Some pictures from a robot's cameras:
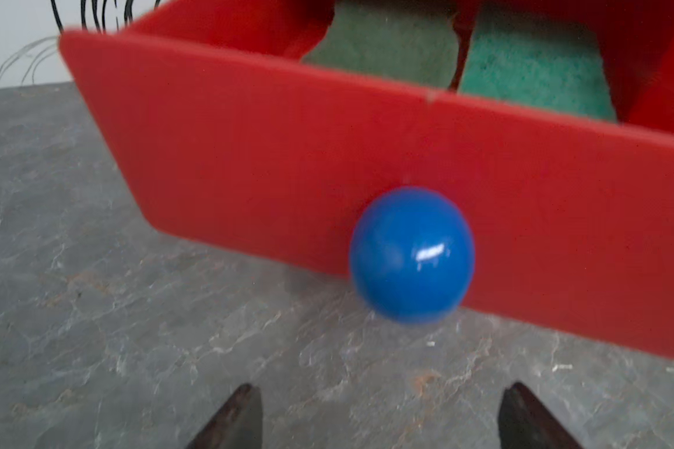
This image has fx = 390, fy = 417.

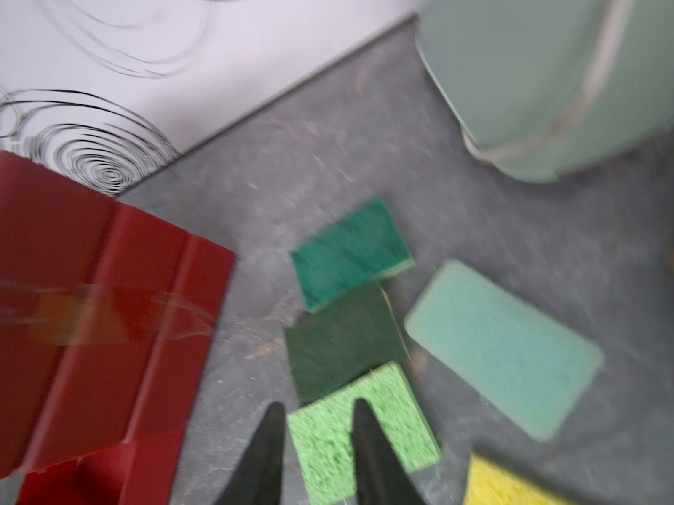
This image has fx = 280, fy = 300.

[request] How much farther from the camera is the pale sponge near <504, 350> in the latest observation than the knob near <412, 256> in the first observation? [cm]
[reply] 11.9
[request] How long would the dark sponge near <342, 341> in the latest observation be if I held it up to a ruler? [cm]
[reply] 11.2
